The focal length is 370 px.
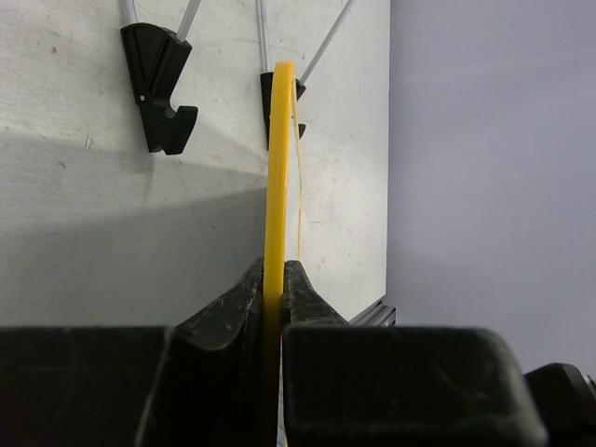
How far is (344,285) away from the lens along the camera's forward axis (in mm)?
549

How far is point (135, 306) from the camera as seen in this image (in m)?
0.221

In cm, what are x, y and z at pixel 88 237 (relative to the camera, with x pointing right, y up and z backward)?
(-10.8, -0.5, -19.4)

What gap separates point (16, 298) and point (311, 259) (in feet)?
1.040

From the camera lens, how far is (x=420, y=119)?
2.541 feet

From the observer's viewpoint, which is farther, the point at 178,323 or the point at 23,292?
the point at 178,323

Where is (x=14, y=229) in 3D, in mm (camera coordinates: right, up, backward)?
(-125, -1, -163)

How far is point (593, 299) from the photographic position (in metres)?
0.648

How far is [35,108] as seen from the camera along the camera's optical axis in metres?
0.169

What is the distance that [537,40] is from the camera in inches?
26.64

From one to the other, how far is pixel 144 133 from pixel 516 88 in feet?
2.403

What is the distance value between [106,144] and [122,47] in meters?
0.058

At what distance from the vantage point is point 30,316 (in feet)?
0.557

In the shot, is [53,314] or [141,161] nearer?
[53,314]

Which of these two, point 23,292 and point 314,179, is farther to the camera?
point 314,179

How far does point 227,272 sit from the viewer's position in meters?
0.301

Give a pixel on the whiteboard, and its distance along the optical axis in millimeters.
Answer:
(209, 223), 280 millimeters

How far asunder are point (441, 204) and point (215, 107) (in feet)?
1.996
